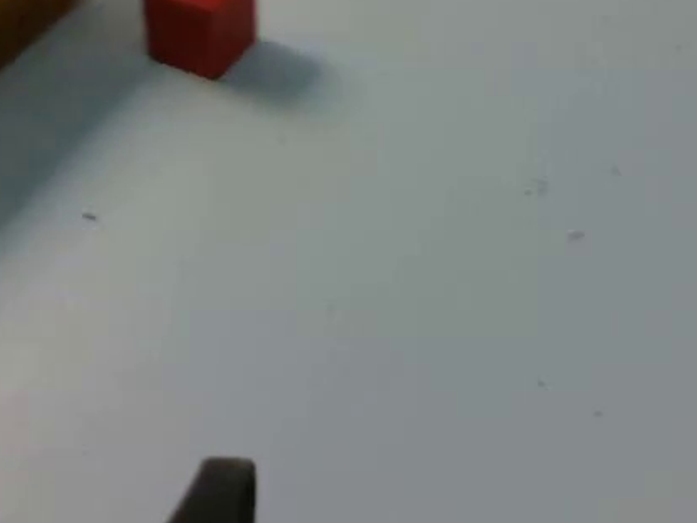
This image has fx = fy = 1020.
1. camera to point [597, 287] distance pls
Around 50.2 centimetres
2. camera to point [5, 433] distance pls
Around 43.9 centimetres
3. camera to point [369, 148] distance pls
Around 56.5 centimetres
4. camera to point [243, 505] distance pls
Around 10.3 centimetres
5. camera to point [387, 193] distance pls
Around 54.2 centimetres
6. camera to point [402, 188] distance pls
Around 54.5 centimetres
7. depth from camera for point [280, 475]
Around 42.9 centimetres
